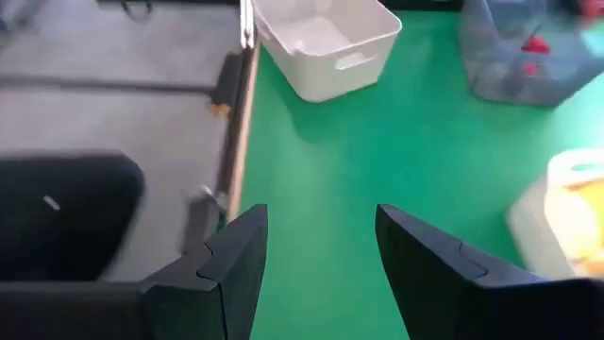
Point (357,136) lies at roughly 369 mm from the camera.
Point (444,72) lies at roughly 440 mm from the camera.
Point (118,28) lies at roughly 1643 mm from the camera.
